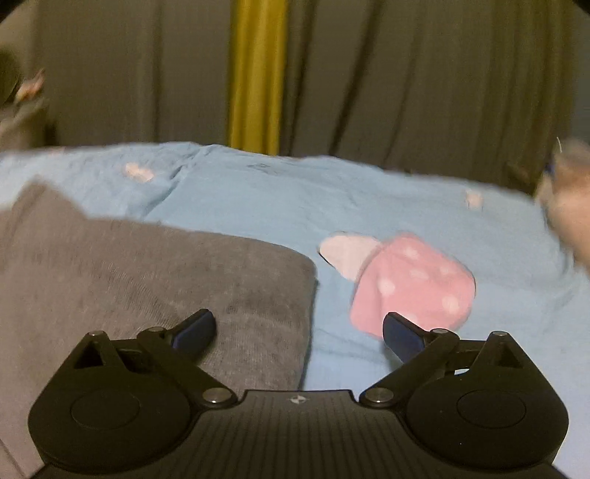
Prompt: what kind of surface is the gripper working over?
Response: It's a soft surface covered in light blue fabric with pink printed shapes, like a bed.

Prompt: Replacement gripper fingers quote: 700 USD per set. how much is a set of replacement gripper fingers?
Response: A set of replacement gripper fingers costs 700 USD.

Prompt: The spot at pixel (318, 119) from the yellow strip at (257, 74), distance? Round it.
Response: 31 cm

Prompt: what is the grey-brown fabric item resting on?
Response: The grey-brown fabric item is on top of the light blue patterned cloth.

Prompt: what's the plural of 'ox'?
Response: oxen

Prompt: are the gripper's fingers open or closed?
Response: open, spread apart

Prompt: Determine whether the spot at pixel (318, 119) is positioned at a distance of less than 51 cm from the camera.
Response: No

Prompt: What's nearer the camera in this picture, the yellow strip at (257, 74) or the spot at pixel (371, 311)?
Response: The spot at pixel (371, 311)

